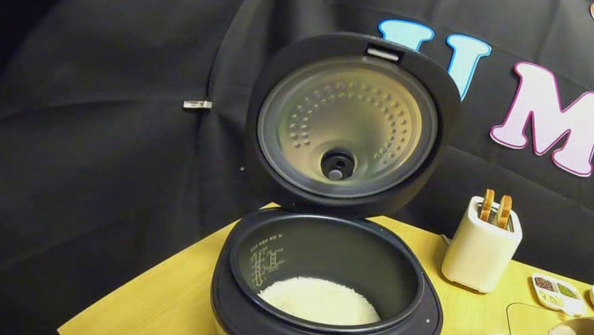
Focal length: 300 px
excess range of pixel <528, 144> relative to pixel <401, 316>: 41 cm
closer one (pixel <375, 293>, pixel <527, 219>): pixel <375, 293>
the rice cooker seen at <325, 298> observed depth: 35 cm
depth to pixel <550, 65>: 56 cm
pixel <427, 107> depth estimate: 29 cm
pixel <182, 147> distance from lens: 92 cm
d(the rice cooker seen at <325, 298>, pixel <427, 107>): 30 cm
